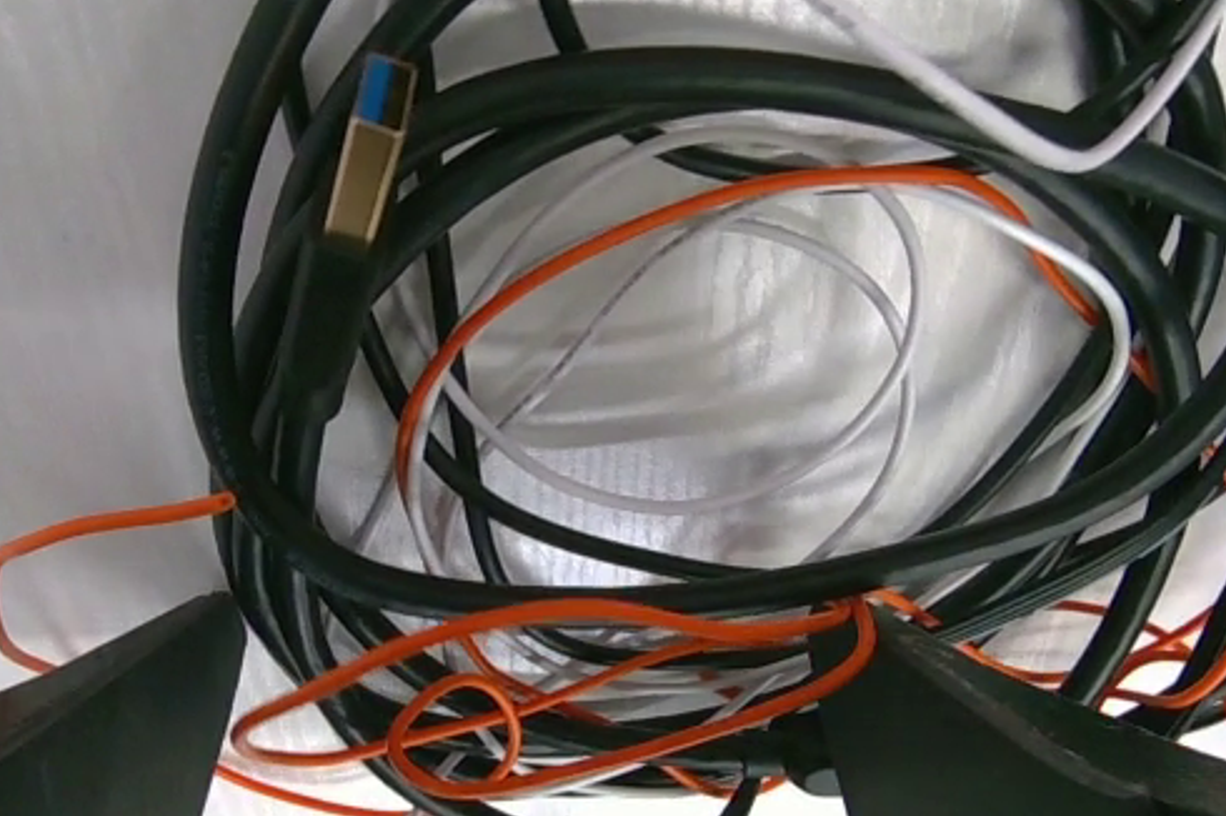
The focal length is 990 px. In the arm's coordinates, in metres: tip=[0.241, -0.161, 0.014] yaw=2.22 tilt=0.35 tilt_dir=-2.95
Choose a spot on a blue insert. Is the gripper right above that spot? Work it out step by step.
Blue insert: pixel (379, 91)
Where the gripper would land: (513, 602)
Offset right in the image ≈ -0.014 m
Offset up in the image ≈ 0.079 m
Image right, in the arm's axes = (cos(yaw), sin(yaw)) = (cos(2.22), sin(2.22)) = (-0.605, 0.797)
Image up, in the arm's axes = (-sin(yaw), cos(yaw)) = (-0.797, -0.605)
Move = offset right * image right + offset up * image up = -0.014 * (-0.605, 0.797) + 0.079 * (-0.797, -0.605) = (-0.054, -0.059) m
Goal = tip + move = (0.241, -0.161) + (-0.054, -0.059) = (0.187, -0.220) m
Distance to move = sqrt((-0.054)^2 + (-0.059)^2) = 0.080 m
Lined up (within 0.02 m)? 0.080 >= 0.02, so no
